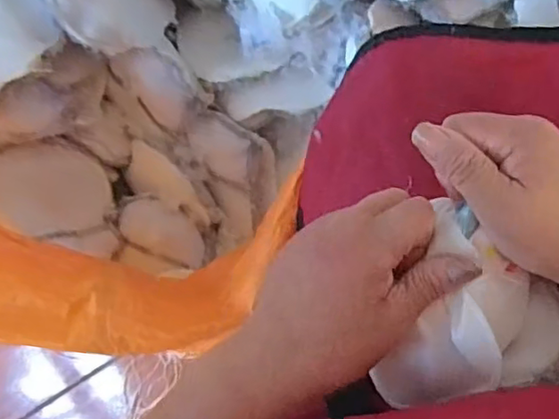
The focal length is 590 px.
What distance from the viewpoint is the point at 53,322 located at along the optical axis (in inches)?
23.93

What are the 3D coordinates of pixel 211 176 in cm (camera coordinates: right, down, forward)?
(-7.6, -3.8, 83.9)

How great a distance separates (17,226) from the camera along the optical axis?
2.522ft

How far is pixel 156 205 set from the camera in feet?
2.755

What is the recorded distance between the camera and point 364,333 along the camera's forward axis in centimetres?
28.2

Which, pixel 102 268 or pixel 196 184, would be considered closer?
pixel 102 268

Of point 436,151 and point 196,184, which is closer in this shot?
point 436,151

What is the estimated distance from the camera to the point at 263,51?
0.729 meters

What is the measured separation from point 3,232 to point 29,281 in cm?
7.1

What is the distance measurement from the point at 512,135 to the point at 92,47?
0.532 m

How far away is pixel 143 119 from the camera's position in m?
0.840

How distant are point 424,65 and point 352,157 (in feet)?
0.300

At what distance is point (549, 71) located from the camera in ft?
1.511

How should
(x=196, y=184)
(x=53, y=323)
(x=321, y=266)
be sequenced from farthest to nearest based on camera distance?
(x=196, y=184), (x=53, y=323), (x=321, y=266)

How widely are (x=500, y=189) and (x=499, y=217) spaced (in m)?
0.014

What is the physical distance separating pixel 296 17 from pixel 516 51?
0.269 m

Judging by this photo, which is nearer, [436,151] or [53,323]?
[436,151]

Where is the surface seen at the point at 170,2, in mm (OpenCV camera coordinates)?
(-112, -238, 805)

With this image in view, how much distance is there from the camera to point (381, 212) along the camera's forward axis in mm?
302

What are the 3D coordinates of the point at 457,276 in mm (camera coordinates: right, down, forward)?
(93, 34, 294)

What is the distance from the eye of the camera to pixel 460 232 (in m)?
0.302

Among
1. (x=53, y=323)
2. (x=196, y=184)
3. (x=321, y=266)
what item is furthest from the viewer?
(x=196, y=184)

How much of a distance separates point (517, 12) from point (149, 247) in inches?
21.28
